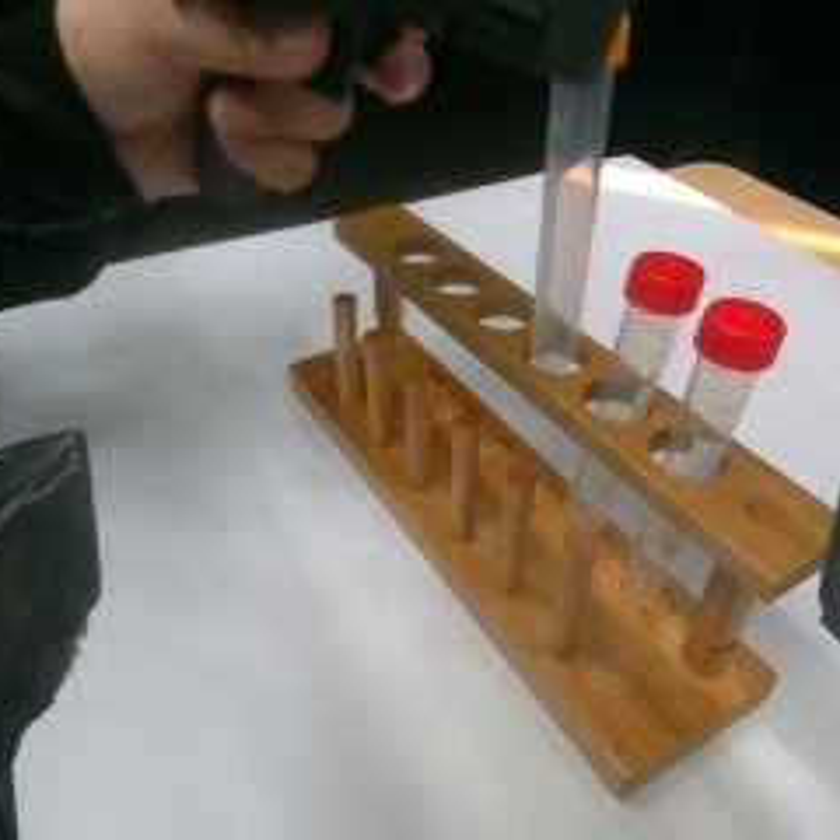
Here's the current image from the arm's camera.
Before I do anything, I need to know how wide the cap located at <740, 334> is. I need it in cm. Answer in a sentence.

That'd be about 2.0 centimetres.

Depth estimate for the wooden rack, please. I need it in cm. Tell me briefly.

24.9 centimetres from the camera.

